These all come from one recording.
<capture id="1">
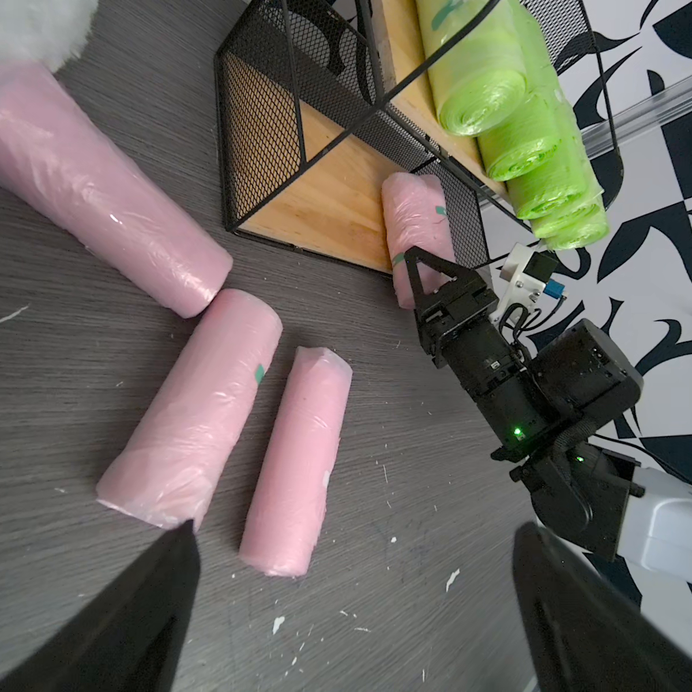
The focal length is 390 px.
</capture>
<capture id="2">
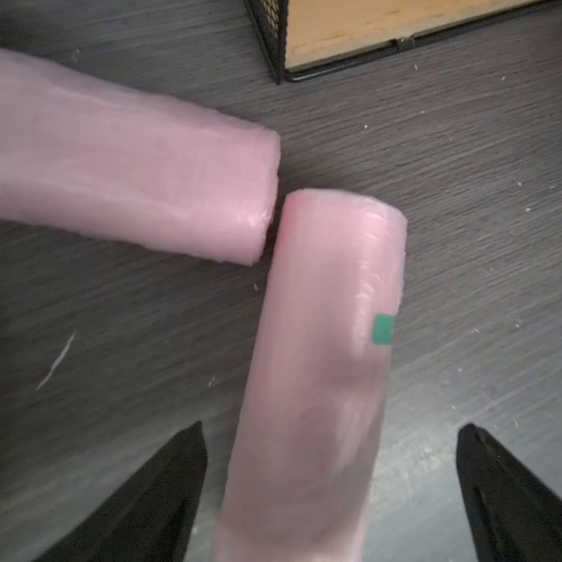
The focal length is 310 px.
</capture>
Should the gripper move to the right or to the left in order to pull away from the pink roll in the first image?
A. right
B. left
A. right
